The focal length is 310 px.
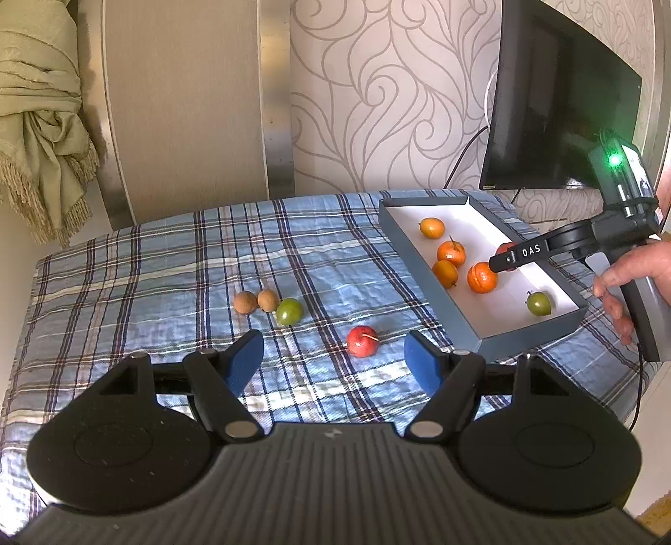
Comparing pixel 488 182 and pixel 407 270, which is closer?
pixel 407 270

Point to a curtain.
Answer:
[38, 126]

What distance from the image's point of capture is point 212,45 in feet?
1.33

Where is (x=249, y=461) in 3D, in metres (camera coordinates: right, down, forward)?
(-0.017, 0.038, 0.050)

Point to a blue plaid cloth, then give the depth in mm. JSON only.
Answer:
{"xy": [168, 273], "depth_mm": 382}

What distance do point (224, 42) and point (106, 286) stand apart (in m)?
0.43

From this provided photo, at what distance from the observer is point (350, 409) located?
0.781 feet

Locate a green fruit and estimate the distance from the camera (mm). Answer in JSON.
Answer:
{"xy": [289, 311], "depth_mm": 312}

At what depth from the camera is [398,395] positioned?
0.25 metres

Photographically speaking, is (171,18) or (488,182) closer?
(171,18)

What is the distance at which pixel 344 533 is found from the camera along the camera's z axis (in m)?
0.04

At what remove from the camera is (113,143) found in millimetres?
433

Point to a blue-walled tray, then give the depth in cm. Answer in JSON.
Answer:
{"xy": [424, 268], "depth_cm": 34.3}

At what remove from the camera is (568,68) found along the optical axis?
21.36 inches

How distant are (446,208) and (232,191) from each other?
39.5 cm

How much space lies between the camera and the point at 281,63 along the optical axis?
44.9 centimetres

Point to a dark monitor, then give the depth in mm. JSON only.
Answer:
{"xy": [562, 97], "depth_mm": 595}

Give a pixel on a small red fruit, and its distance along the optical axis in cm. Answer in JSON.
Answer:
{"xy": [362, 342], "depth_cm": 27.4}

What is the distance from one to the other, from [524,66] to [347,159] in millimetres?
495

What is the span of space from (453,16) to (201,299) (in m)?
0.75

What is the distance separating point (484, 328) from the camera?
0.31 metres

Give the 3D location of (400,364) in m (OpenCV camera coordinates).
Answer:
(0.061, 0.094, 0.278)

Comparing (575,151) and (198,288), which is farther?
(575,151)
